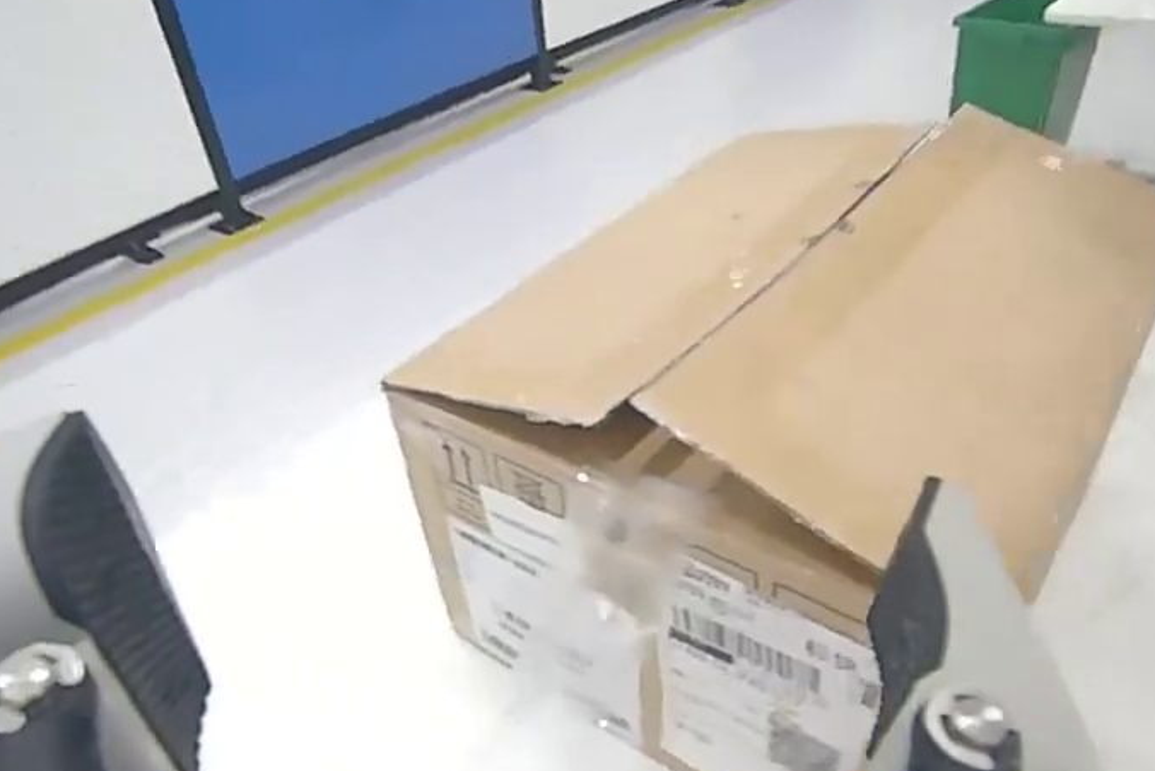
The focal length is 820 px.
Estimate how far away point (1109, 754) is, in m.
0.333
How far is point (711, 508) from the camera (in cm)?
26.0
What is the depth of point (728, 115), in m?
2.693
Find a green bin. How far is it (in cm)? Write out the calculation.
Location: (1005, 40)
Endpoints: (956, 36), (1086, 75)
Size in pixels = √((1086 − 956)² + (75 − 36)²) = 136 px
Real size ≈ 29.6 cm
Depth = focal length × real size ÷ size in pixels = 820 × 29.6 ÷ 136 = 178.5 cm
